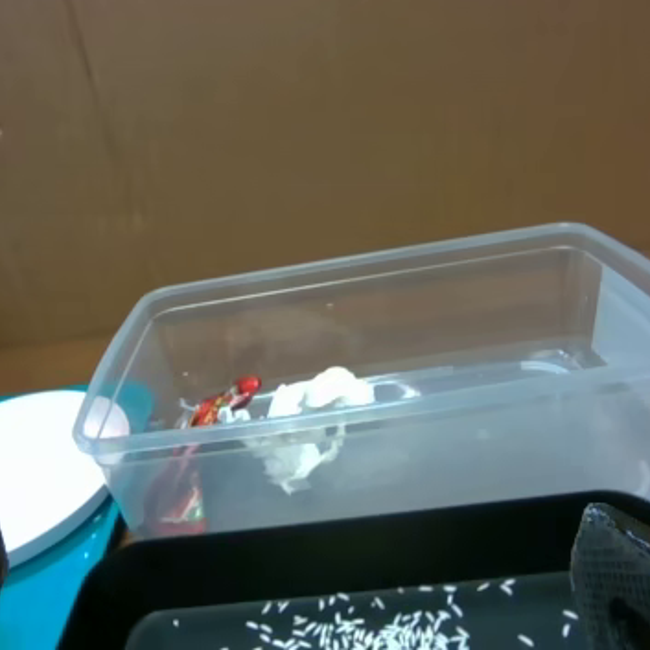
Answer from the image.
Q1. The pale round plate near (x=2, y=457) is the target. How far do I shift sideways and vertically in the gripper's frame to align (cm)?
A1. Move the gripper 21.6 cm to the left and 21.3 cm down.

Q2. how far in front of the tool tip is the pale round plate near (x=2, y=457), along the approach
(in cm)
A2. 29.2 cm ahead.

